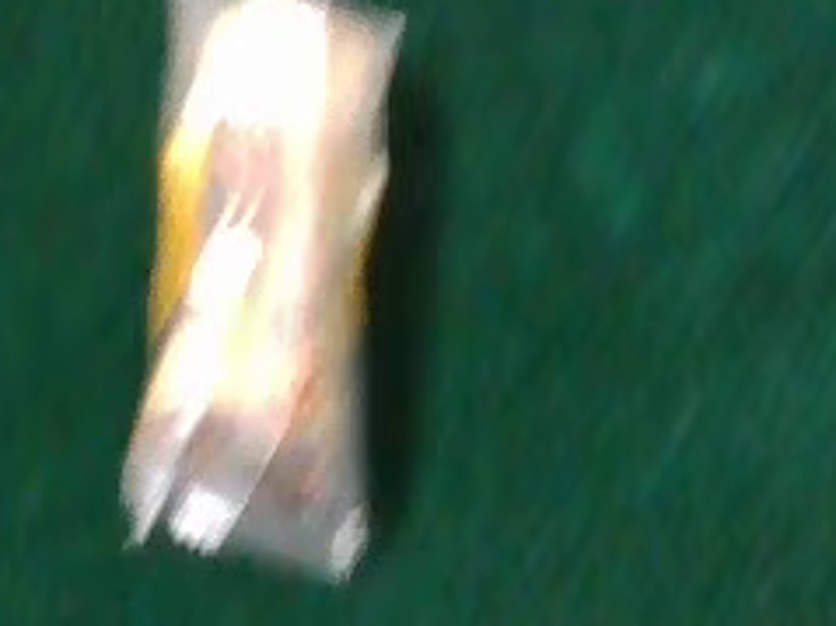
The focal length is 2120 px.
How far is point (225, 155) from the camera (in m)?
0.448
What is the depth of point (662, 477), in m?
0.443
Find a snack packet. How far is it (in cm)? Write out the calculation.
Location: (246, 459)
Endpoints: (160, 253), (363, 267)
Span in the image = √((363 - 160)² + (267 - 253)²) = 203 px
Real span ≈ 4.3 cm
Depth = focal length · real span / span in the image = 2120 · 4.3 / 203 = 44.9 cm
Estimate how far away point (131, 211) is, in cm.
48.3
